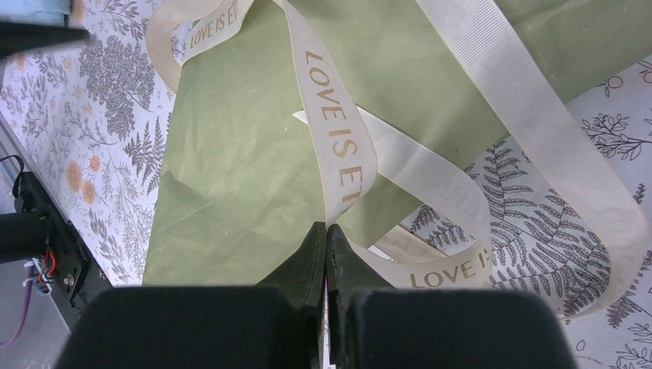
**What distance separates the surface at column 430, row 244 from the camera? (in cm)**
20.6cm.

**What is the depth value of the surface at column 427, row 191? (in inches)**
6.8in.

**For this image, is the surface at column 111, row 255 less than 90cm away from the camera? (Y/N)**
Y.

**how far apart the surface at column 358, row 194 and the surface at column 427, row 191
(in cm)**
4.6cm.

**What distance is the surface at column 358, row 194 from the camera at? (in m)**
0.149m.

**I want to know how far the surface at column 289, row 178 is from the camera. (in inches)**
8.2in.

